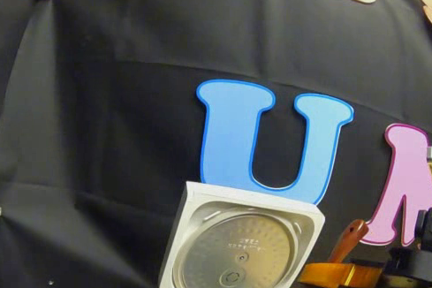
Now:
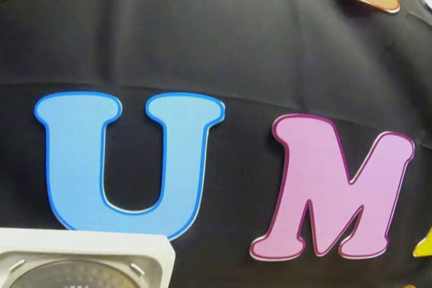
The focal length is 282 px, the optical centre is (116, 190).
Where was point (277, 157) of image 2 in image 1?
[386, 157]
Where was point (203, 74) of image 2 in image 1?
[337, 81]
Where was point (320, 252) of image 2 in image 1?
[405, 242]
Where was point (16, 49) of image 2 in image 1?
[176, 35]
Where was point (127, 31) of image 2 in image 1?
[277, 36]
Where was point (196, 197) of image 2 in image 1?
[325, 182]
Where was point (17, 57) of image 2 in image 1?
[177, 43]
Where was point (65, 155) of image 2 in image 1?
[222, 134]
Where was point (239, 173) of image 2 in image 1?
[358, 166]
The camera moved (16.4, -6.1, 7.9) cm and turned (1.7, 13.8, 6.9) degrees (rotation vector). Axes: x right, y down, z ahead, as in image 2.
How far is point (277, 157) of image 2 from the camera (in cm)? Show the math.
Same point in image 1: (386, 157)
Lens distortion: too large to triangulate
Depth by eye ≈ 43.2 cm
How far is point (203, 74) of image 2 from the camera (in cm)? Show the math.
Same point in image 1: (337, 81)
Lens distortion: too large to triangulate
Depth by eye ≈ 43.4 cm
